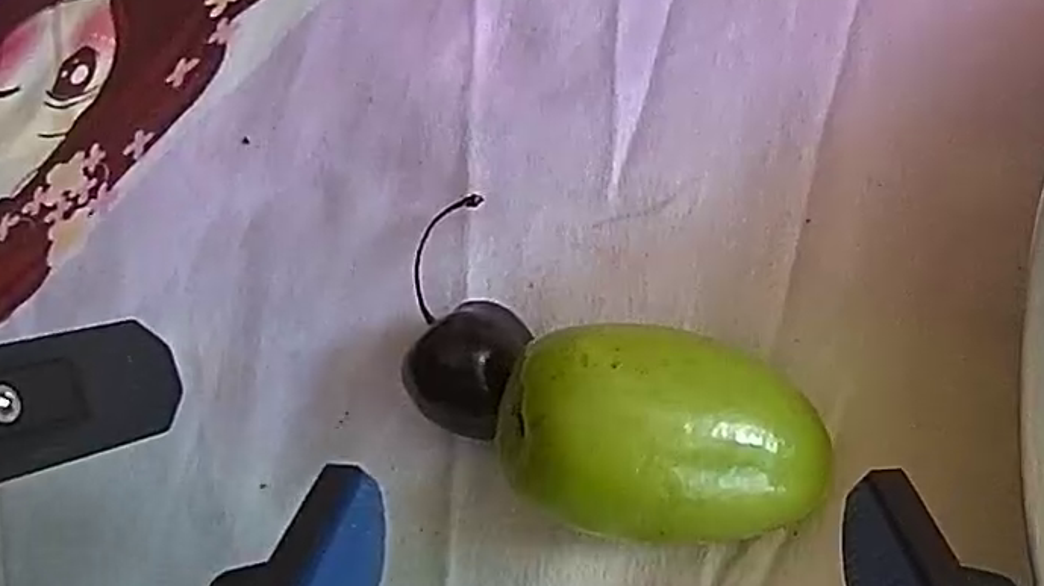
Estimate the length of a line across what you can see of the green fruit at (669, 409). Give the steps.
True size ≈ 3.5 cm
Endpoints: (649, 540), (682, 332)
Apparent size = sqrt((682 - 649)^2 + (540 - 332)^2) = 211 px
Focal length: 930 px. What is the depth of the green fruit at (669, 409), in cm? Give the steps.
Depth = focal length * true size / apparent size = 930 * 3.5 / 211 = 15.4 cm
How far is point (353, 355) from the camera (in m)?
0.193
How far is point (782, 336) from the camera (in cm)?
17.3
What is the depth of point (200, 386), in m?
0.198
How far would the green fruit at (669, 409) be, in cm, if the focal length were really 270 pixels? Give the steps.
Depth = focal length * true size / apparent size = 270 * 3.5 / 211 = 4.5 cm
